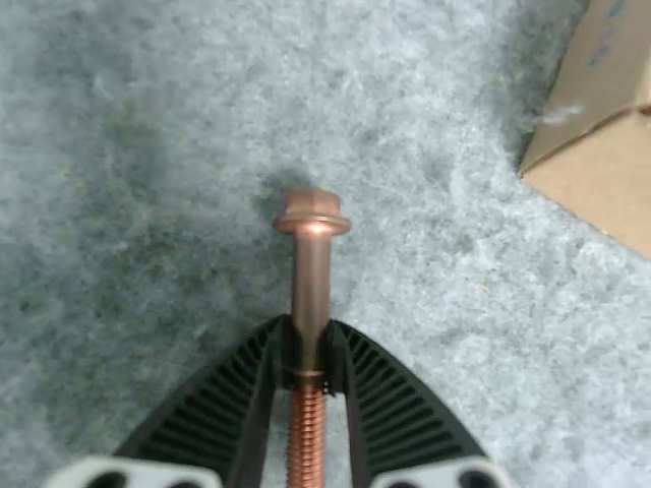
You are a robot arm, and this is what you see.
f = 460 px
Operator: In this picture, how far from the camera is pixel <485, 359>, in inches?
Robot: Its depth is about 5 inches.
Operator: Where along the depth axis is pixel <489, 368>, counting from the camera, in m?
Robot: Estimated at 0.14 meters.
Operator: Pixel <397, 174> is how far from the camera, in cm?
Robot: It's 15 centimeters away.
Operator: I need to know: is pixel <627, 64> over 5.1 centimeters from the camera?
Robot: yep
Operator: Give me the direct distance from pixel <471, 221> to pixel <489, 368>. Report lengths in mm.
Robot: About 46 millimeters apart.
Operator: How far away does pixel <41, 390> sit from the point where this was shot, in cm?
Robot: Pixel <41, 390> sits about 11 centimeters away.
